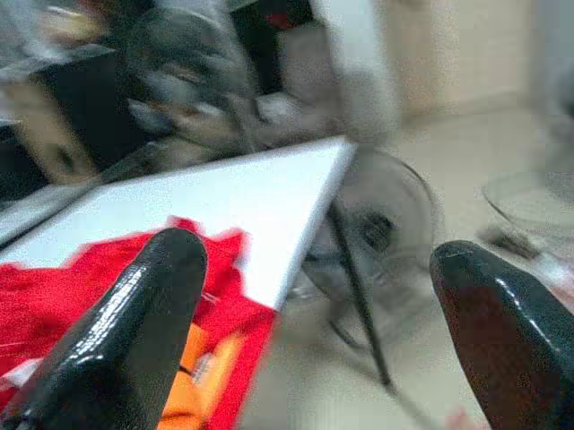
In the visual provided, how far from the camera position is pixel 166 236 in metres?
0.088

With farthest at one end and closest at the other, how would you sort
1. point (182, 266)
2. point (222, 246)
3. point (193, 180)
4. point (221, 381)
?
point (193, 180) > point (222, 246) > point (221, 381) > point (182, 266)

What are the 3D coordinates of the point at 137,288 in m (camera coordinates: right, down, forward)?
(-0.029, 0.014, 0.069)

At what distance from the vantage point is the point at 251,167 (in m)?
0.782

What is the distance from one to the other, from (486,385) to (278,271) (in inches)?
13.45

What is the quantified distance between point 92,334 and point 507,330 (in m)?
0.074

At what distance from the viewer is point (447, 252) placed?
9.3cm

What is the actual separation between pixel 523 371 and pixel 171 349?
0.222 feet

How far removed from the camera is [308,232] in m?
0.468

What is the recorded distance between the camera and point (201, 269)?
0.088 metres

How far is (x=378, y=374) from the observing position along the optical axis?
103.5cm

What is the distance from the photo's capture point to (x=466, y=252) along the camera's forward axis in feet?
0.281

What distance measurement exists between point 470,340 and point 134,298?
0.072 m

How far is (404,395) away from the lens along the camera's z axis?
95.1 cm

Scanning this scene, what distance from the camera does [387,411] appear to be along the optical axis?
3.038 ft

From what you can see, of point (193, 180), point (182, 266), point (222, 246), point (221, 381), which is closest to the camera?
point (182, 266)

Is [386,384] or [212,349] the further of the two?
[386,384]

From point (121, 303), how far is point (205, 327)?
0.295m

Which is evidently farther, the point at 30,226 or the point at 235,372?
the point at 30,226

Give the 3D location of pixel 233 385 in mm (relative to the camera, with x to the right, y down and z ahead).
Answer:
(-44, 134, 282)

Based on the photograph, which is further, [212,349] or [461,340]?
[212,349]

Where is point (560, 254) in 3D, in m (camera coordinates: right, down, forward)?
(0.884, 0.132, 1.174)
